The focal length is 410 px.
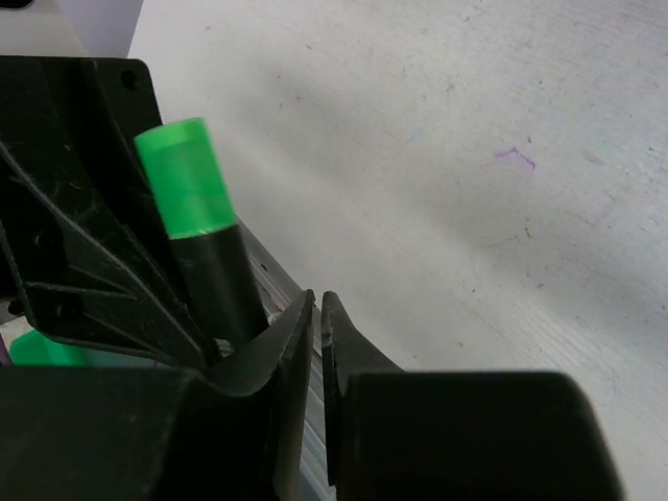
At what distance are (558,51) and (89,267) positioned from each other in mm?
271

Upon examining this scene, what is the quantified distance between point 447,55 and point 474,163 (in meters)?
0.08

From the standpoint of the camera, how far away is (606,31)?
224mm

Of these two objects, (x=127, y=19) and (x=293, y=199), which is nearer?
(x=293, y=199)

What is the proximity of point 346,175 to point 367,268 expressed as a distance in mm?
79

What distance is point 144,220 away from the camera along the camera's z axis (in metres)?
0.15

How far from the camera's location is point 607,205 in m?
0.23

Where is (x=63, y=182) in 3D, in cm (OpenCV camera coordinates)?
(-9.0, -2.5, 13.4)

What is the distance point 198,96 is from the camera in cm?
45.8

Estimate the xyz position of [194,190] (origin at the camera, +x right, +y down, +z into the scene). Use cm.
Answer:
(-3.9, -1.9, 11.5)

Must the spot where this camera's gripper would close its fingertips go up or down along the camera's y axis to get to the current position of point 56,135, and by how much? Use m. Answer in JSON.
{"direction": "up", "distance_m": 0.057}

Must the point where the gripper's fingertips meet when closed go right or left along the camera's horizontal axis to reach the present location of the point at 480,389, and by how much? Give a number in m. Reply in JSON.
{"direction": "right", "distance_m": 0.019}

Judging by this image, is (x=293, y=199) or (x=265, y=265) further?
(x=265, y=265)

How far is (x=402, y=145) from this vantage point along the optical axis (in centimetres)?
30.4

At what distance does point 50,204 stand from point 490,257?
0.781 feet

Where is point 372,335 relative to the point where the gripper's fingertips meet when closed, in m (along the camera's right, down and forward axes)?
(0.036, 0.046, 0.177)

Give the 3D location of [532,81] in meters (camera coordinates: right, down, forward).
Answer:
(0.122, -0.107, 0.248)

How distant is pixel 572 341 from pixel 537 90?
0.15 m

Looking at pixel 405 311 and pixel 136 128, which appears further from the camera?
pixel 405 311

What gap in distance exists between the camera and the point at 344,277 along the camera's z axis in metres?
0.34

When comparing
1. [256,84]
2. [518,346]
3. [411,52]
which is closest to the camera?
[518,346]

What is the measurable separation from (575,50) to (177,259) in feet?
0.81

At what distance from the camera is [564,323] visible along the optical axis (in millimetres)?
242

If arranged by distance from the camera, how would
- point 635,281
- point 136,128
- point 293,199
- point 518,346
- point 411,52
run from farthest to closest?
point 293,199, point 411,52, point 518,346, point 635,281, point 136,128

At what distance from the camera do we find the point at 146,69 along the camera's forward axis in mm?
162

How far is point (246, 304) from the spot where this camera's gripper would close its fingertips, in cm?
3.1

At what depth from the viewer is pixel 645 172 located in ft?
0.71
